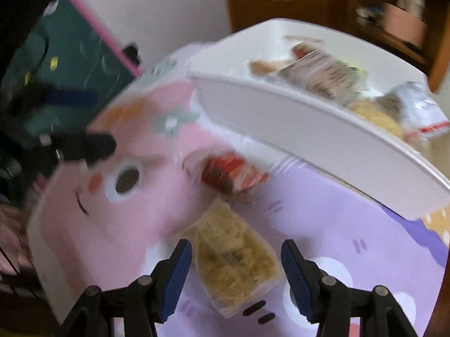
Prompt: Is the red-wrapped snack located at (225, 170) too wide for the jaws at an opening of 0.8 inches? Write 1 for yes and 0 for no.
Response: 1

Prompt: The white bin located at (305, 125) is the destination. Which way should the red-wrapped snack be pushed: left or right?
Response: right

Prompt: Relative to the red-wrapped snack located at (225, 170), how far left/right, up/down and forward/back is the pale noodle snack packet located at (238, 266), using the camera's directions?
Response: right by 0.4 inches / down by 2.9 inches / back by 1.2 inches

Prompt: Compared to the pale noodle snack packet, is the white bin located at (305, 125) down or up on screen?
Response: up

